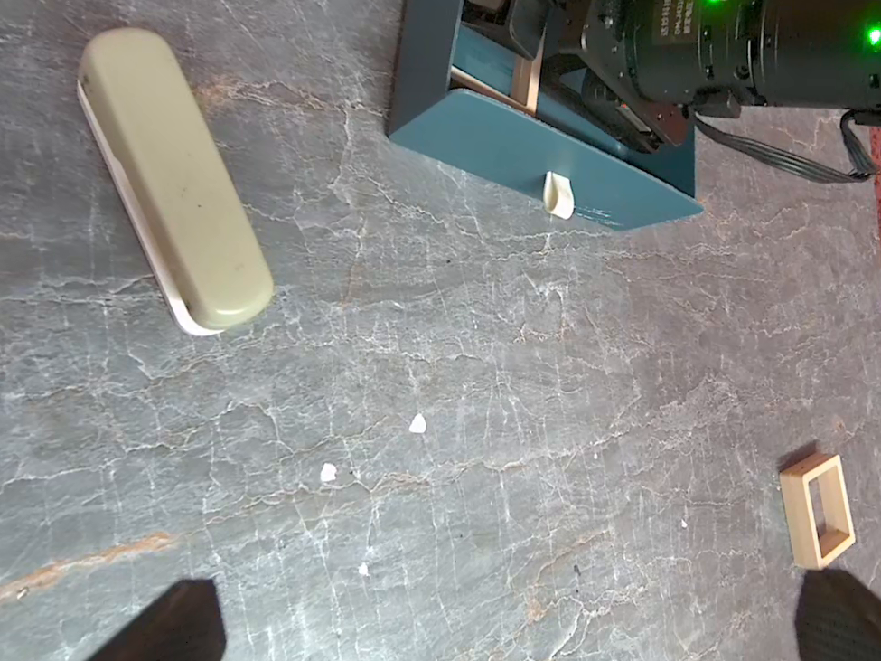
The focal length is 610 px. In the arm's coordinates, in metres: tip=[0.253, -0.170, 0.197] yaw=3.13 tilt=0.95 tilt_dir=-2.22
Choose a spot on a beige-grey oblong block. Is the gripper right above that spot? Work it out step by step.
Beige-grey oblong block: at (175, 179)
Going straight down, the gripper lands at: (200, 496)
Error right in the picture ~ -0.029 m
Error up in the picture ~ 0.103 m
Picture right, in the arm's axes = (cos(yaw), sin(yaw)) = (cos(3.13), sin(3.13)) = (-1.000, 0.012)
Picture up, in the arm's axes = (-sin(yaw), cos(yaw)) = (-0.012, -1.000)
Move = error right * picture right + error up * picture up = -0.029 * (-1.000, 0.012) + 0.103 * (-0.012, -1.000) = (0.028, -0.103) m
New position = tip + move = (0.253, -0.170) + (0.028, -0.103) = (0.281, -0.273) m
Distance to move = sqrt(0.028**2 + (-0.103)**2) = 0.107 m
Lined up (within 0.02 m)? 0.107 >= 0.02, so no
